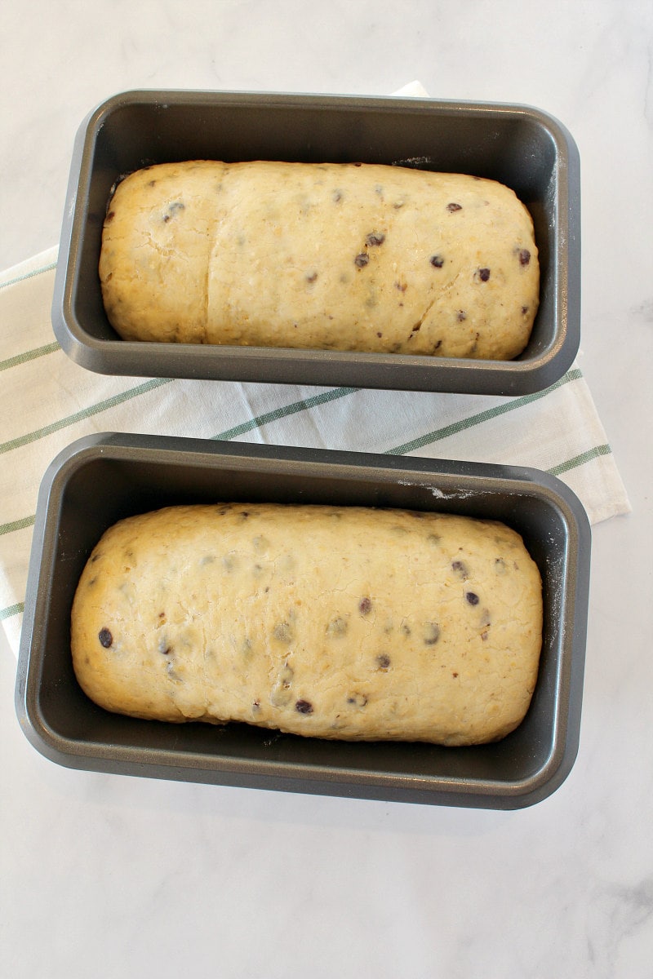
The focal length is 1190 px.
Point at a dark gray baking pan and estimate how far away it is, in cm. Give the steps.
Location: (274, 755)
Endpoints: (28, 586), (584, 657)
Size in pixels = √((584 - 28)² + (657 - 586)²) = 561 px
Actual size ≈ 24.5 cm
Distance from the camera = focal length · actual size / size in pixels = 1190 · 24.5 / 561 = 52.0 cm
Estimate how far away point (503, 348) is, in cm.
54.2
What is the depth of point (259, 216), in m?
0.538
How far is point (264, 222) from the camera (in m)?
0.538
